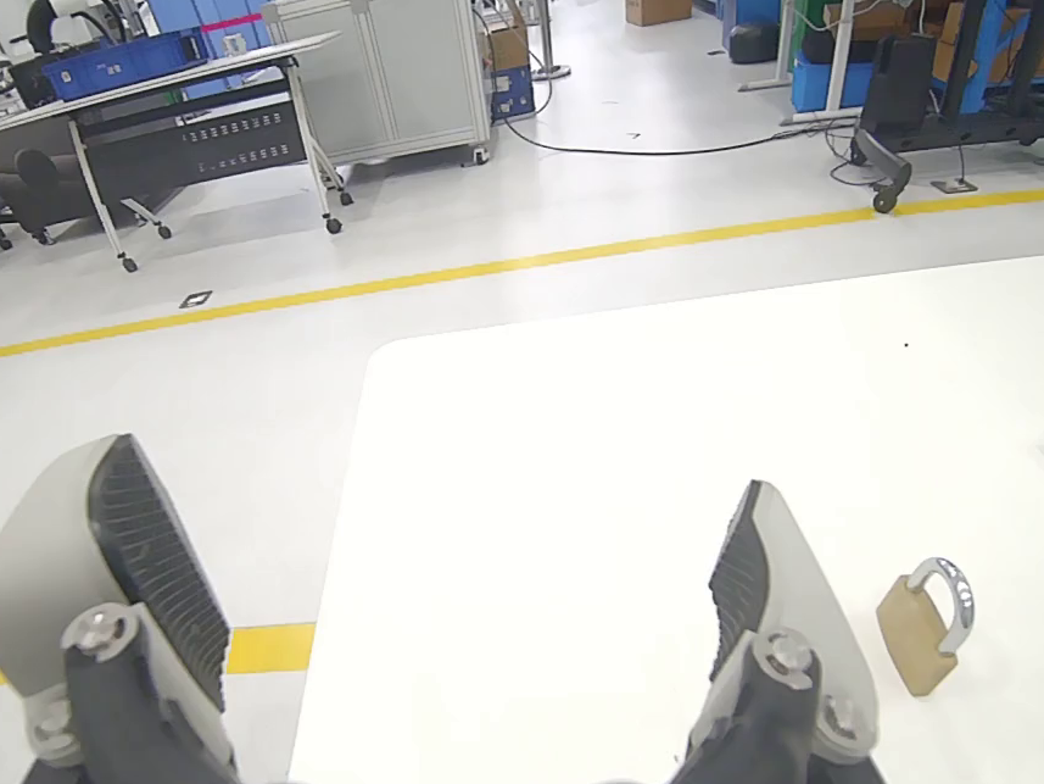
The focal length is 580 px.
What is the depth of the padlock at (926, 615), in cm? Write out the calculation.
Actual span: about 4.3 cm
Endpoints: (906, 574), (953, 668)
Apparent span = sqrt((953 - 906)^2 + (668 - 574)^2) = 105 px
Distance = focal length * actual span / apparent span = 580 * 4.3 / 105 = 23.8 cm
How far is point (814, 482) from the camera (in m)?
0.346
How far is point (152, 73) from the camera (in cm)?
236.3
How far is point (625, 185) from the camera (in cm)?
250.1
